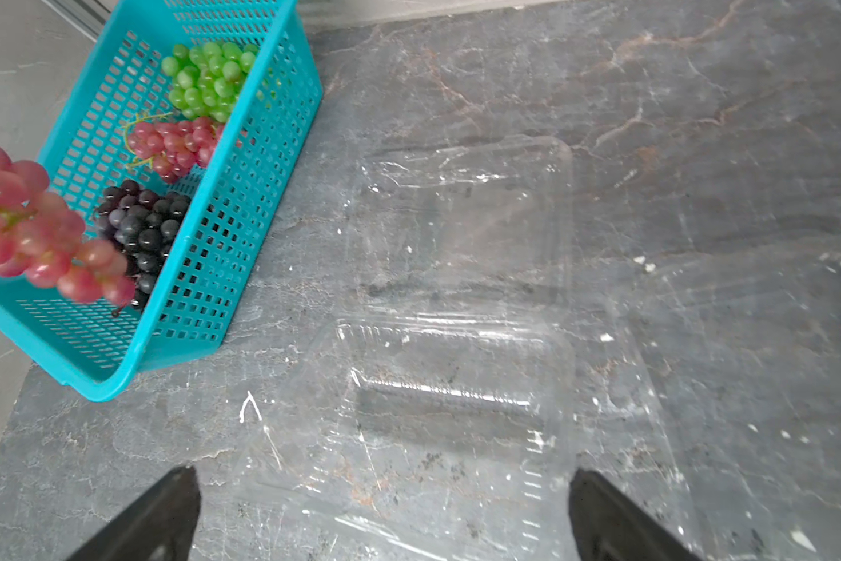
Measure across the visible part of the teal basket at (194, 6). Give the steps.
True size ≈ 24.1 cm
Opposite edges: (59, 118), (272, 219)
Size in pixels = √((272 - 59)² + (219 - 118)²) = 236 px
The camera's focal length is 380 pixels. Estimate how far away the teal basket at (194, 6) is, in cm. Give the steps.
Distance = focal length × true size / size in pixels = 380 × 24.1 / 236 = 38.8 cm
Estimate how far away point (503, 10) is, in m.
0.348
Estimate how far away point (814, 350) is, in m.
0.212
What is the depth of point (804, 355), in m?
0.213
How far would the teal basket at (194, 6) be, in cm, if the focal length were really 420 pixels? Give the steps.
Distance = focal length × true size / size in pixels = 420 × 24.1 / 236 = 42.9 cm
